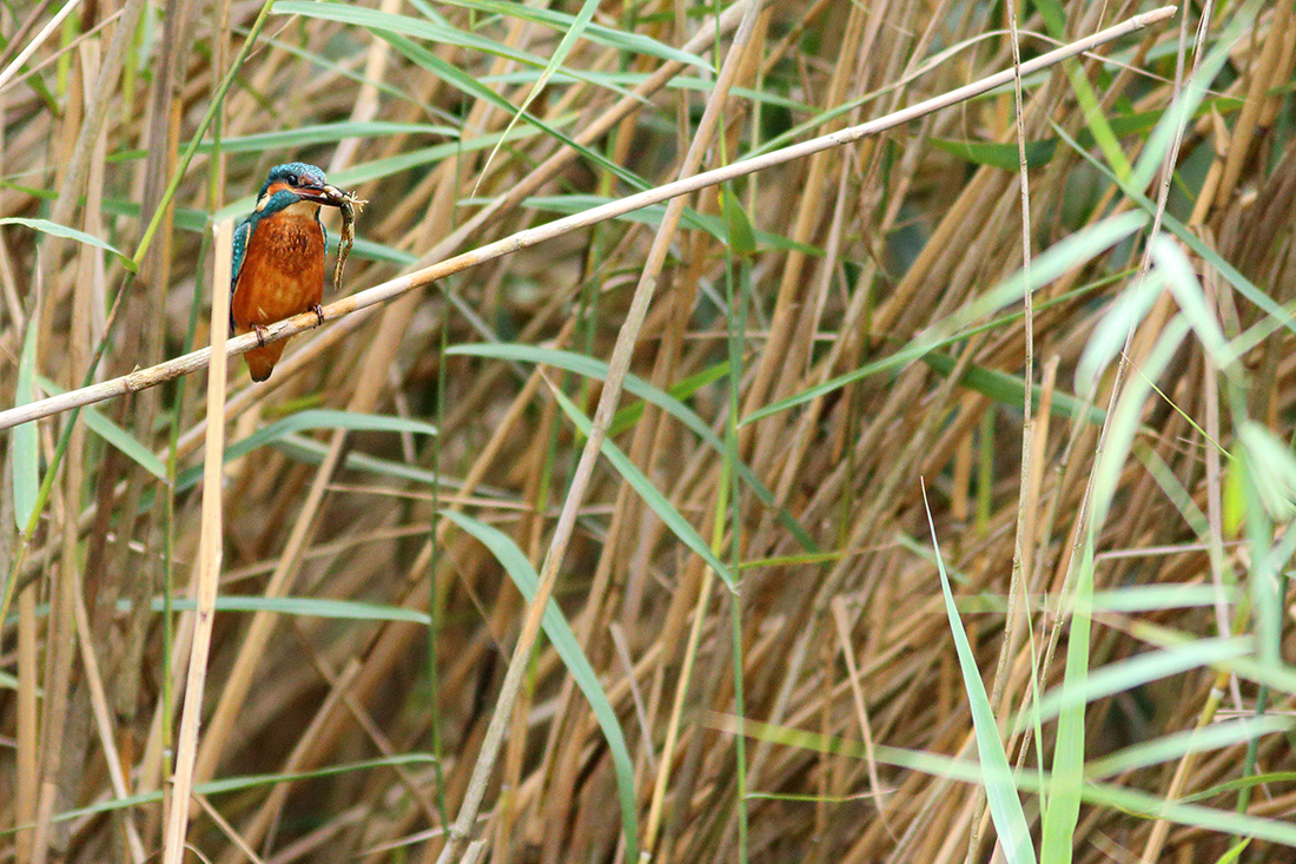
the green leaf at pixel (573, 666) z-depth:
1021 mm
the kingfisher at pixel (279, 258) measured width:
56 mm
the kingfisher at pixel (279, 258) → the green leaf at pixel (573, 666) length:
309 mm
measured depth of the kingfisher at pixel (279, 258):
1070 mm
